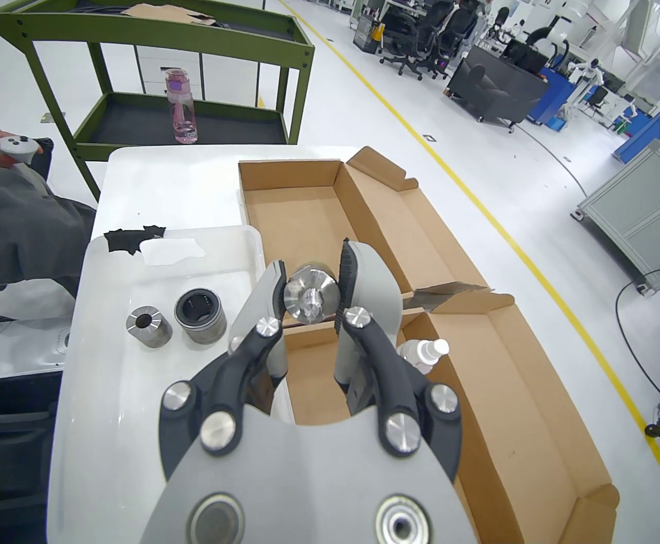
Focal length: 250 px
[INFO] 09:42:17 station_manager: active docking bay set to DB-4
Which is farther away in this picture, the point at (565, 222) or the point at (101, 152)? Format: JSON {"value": "point at (565, 222)"}
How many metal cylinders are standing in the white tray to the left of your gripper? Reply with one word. Two
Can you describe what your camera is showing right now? My gripper is holding a round metal part above open cardboard boxes, beside a white tray with two metal cylinders, in a workspace with a green cart and office chairs in the background.
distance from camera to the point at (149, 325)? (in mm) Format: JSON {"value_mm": 284}
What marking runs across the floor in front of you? A long yellow line runs diagonally across the white floor.
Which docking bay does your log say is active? The active docking bay is DB-4.
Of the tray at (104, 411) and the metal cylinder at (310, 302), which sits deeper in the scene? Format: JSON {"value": "tray"}
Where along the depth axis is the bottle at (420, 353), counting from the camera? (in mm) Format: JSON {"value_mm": 260}
